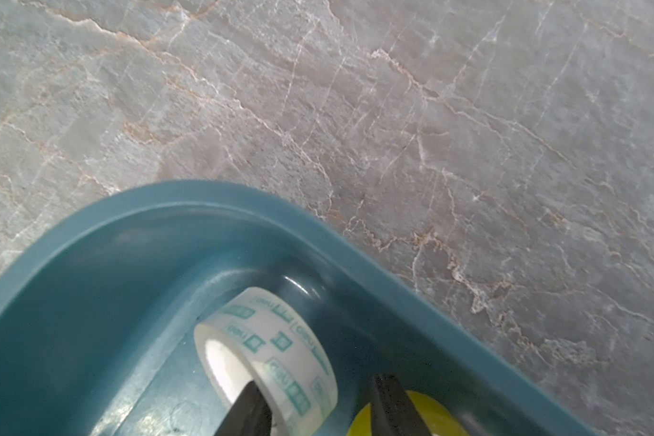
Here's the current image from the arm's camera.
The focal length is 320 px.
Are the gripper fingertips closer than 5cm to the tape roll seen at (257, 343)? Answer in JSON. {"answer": true}
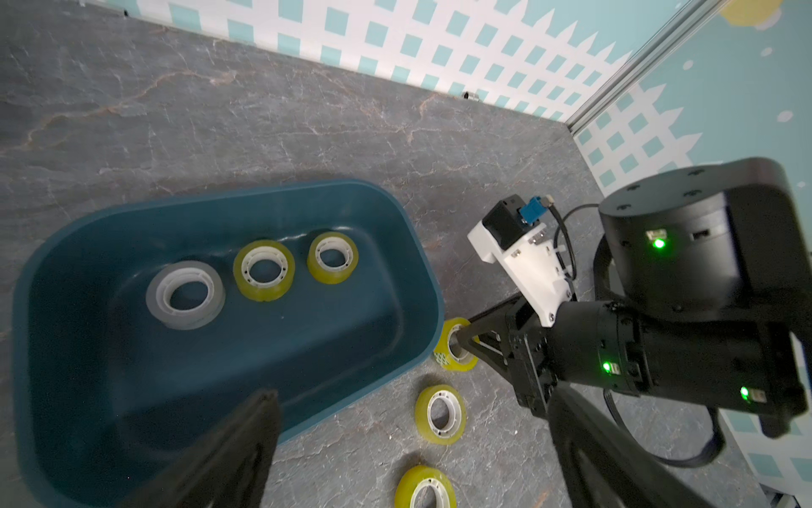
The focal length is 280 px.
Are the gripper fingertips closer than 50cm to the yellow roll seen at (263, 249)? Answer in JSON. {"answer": true}
